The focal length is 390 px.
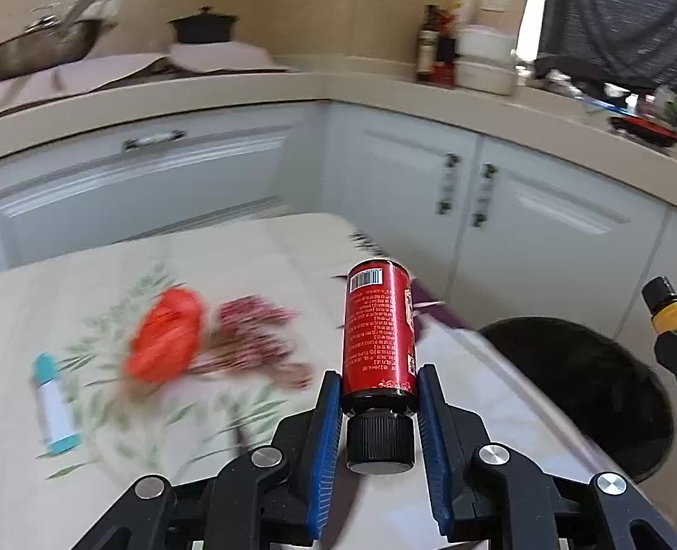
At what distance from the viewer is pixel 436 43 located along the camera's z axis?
933mm

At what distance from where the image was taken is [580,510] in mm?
58

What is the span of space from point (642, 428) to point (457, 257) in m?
0.474

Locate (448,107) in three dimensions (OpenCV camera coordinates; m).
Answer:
(0.187, -0.294, 0.618)

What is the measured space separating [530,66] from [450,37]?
0.815ft

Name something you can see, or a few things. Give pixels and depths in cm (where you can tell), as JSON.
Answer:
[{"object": "wok", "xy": [42, 47]}, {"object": "bin", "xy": [583, 386], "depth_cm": 44.4}, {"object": "red bottle", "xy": [378, 336], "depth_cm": 11.8}, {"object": "black pot", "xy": [201, 25], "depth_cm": 78.9}, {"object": "orange wrapper", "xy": [167, 333], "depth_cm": 23.1}, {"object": "kitchen counter", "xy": [245, 88], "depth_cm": 68.7}]

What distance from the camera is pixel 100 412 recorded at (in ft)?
0.728

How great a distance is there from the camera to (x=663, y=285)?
154 mm

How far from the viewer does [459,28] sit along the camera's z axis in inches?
36.38

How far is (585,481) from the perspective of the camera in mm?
189

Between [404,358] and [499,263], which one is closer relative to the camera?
[404,358]

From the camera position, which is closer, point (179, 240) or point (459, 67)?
point (179, 240)

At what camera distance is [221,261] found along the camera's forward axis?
406mm

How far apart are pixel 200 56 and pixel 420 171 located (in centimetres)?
52.9

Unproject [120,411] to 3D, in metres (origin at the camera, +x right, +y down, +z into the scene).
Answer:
(-0.152, 0.091, 0.227)

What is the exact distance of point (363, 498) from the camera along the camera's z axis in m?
0.191

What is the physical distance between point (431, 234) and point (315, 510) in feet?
2.399

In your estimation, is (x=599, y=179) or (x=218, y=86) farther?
(x=218, y=86)
